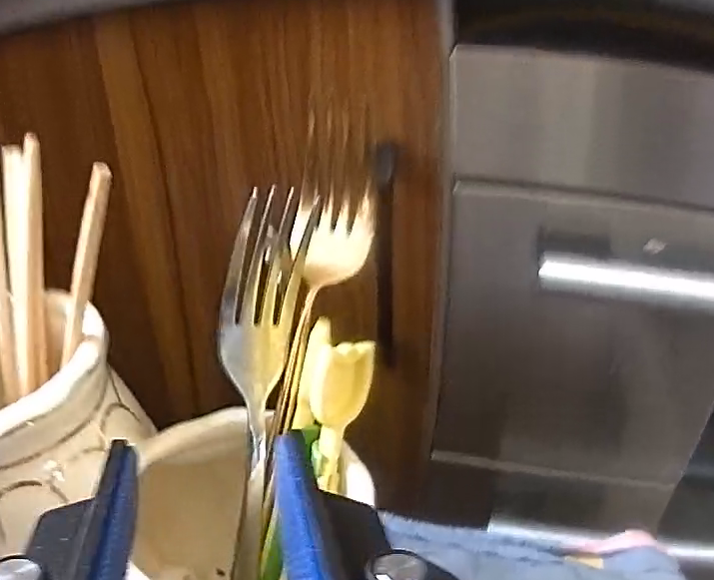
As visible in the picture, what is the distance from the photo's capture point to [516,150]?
330mm

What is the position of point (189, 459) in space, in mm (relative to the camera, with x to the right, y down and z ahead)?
(-54, 56, 193)

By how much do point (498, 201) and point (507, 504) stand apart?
0.247 m

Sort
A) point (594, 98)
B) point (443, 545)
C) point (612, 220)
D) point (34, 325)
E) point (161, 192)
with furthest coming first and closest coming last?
1. point (161, 192)
2. point (612, 220)
3. point (594, 98)
4. point (443, 545)
5. point (34, 325)

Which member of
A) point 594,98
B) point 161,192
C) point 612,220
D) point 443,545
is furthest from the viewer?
point 161,192

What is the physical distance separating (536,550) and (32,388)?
24.4 centimetres

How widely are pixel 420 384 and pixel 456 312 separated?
6.4 centimetres

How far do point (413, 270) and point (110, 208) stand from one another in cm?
21.9

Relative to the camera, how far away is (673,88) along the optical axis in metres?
0.288

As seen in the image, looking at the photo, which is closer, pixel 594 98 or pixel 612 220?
pixel 594 98

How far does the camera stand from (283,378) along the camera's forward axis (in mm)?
191

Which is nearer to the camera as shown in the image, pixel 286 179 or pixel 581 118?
pixel 581 118

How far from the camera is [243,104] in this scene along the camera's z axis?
353 mm

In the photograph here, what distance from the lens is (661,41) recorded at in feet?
1.002

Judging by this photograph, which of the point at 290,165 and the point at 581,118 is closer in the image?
the point at 581,118

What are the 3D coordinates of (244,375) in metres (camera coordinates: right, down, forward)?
(-0.034, 0.026, 0.183)

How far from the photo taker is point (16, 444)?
145 millimetres

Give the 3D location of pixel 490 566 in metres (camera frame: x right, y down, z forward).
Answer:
(0.069, 0.127, 0.266)

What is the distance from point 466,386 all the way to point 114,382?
27.5 centimetres

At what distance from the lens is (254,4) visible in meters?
0.319

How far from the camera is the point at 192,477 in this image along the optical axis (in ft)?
0.642

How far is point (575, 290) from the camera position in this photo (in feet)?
1.030

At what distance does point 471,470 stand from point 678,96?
298 mm
